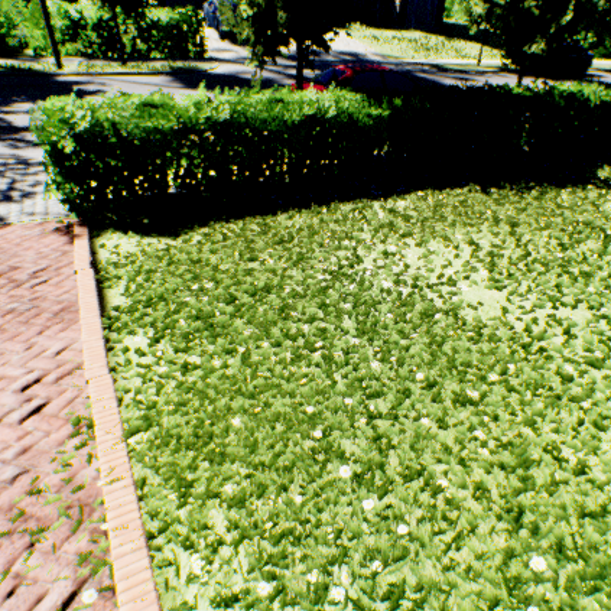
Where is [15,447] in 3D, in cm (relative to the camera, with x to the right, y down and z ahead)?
(-211, 104, 372)

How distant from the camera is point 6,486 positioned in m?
3.40

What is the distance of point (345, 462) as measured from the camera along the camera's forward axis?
3.29m

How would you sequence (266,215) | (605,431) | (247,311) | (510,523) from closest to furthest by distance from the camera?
(510,523), (605,431), (247,311), (266,215)

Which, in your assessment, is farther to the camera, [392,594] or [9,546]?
[9,546]

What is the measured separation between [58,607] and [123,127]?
6575 millimetres

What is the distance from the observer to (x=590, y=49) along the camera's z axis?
32.2 m

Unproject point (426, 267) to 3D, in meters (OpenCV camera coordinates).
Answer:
(1.65, -0.51, 6.03)

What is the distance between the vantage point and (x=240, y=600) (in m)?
2.58

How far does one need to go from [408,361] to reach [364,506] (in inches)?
65.5

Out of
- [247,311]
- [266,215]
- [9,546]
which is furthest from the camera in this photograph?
[266,215]

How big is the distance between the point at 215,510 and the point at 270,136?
6.70 meters

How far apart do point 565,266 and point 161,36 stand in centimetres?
2108

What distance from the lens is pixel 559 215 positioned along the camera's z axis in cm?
747

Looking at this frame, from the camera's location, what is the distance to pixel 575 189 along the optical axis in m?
9.03

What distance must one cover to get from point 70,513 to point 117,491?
0.28m

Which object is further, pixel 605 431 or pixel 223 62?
pixel 223 62

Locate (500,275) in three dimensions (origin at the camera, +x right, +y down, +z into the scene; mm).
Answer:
(2559, -398, 5753)

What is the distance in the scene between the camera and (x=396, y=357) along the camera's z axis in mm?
4314

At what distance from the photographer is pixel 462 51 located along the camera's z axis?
97.8ft

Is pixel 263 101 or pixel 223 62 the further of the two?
pixel 223 62

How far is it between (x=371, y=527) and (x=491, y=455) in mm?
1122

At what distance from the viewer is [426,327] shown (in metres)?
4.79
